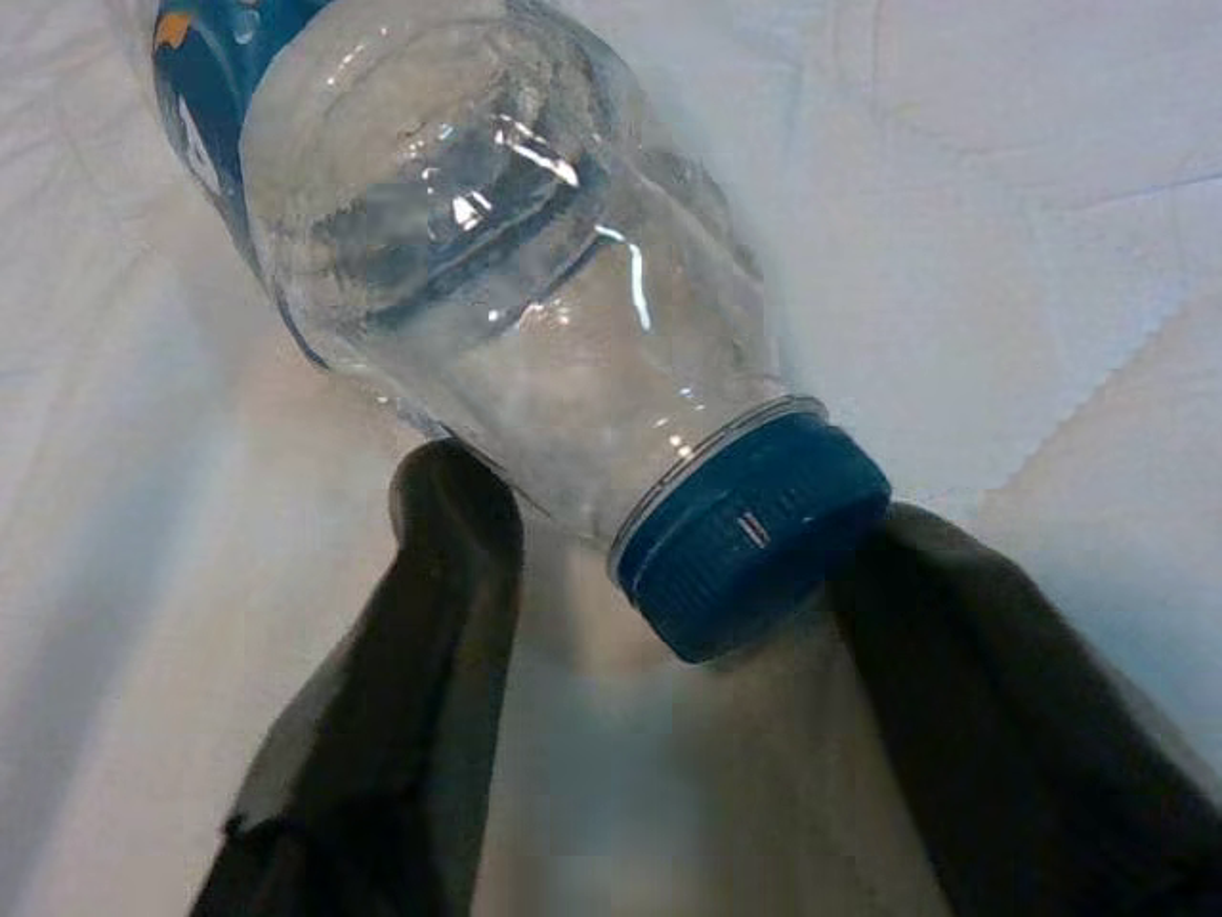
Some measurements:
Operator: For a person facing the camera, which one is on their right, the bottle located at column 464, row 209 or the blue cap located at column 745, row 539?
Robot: The bottle.
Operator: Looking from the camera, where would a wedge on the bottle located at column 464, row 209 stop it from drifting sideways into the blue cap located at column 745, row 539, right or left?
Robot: Right.
